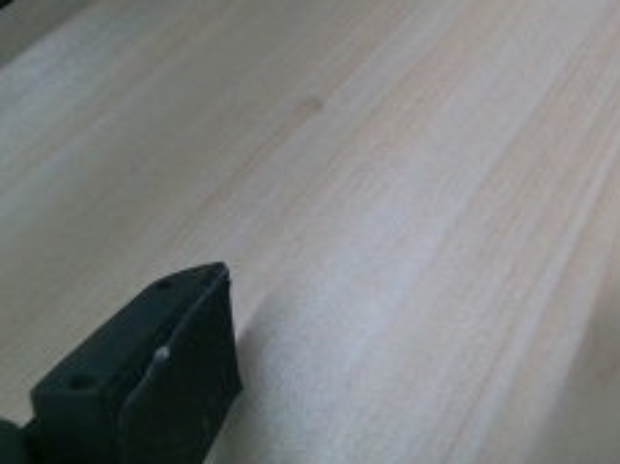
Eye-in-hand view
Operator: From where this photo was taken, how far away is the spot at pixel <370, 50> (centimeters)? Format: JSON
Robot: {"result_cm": 14.3}
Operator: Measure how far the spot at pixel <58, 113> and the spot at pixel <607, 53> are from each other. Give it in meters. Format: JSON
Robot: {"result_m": 0.128}
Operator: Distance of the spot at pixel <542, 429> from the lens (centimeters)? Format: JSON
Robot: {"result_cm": 9.2}
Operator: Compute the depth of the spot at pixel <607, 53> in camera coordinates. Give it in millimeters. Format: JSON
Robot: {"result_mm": 134}
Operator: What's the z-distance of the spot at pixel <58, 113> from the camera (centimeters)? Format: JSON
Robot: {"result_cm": 14.3}
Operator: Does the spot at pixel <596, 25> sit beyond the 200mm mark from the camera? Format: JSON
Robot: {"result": false}
